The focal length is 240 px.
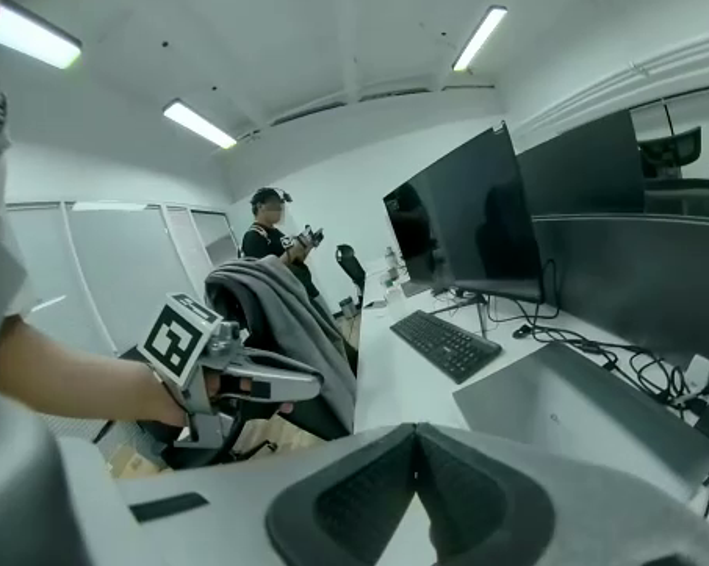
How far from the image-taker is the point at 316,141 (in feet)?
12.568

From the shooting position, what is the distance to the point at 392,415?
443mm

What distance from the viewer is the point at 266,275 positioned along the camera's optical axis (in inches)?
22.30

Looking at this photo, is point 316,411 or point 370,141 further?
point 370,141

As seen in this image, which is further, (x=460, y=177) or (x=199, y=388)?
(x=460, y=177)

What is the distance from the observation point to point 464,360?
47.1 centimetres

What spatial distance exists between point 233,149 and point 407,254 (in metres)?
4.470

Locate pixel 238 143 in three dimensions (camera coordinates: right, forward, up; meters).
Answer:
(-2.112, 3.880, 2.444)

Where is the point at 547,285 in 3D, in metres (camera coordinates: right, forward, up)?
(0.493, 0.483, 0.005)

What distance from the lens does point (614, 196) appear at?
32.9 cm

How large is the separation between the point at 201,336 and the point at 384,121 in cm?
456.1

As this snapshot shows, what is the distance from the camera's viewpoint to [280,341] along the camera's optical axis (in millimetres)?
494

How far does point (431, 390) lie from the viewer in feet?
1.507

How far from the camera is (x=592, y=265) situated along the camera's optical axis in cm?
31.1

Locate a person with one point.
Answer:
[273, 227]

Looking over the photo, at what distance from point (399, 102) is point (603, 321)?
4.727m

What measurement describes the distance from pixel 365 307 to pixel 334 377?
2.735 ft

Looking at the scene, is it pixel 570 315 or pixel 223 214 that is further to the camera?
pixel 223 214
